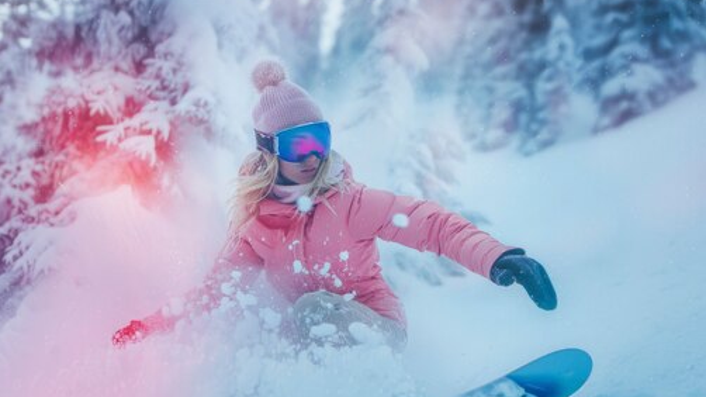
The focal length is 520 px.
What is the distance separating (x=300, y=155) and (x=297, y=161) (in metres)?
0.04

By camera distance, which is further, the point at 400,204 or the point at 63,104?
the point at 63,104

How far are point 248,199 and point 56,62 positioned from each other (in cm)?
323

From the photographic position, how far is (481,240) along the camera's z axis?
236 cm

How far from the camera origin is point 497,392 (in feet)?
7.26

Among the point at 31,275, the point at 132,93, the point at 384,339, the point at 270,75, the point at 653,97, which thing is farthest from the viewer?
the point at 653,97

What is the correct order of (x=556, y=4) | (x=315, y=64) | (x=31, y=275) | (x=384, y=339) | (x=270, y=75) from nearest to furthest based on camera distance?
(x=384, y=339)
(x=270, y=75)
(x=31, y=275)
(x=556, y=4)
(x=315, y=64)

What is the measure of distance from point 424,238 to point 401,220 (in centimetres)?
16

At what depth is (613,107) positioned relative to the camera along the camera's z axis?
27.2 feet

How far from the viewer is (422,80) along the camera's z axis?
802 cm

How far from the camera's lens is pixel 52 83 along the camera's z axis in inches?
183

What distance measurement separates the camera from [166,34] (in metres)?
4.81

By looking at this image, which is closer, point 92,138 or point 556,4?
point 92,138

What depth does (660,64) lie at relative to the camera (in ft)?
27.9

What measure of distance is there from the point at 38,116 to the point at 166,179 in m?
1.35

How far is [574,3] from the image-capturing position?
9431 millimetres

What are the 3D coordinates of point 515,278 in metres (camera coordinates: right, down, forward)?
(0.66, 0.32, 2.12)

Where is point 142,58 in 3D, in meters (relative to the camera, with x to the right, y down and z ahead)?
(-2.00, -1.33, 4.89)

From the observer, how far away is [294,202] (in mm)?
2846

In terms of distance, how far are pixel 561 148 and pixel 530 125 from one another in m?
1.19

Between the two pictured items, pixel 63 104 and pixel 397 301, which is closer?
pixel 397 301

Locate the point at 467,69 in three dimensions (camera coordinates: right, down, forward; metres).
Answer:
(2.51, -2.82, 11.51)

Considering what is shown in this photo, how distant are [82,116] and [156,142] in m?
0.70
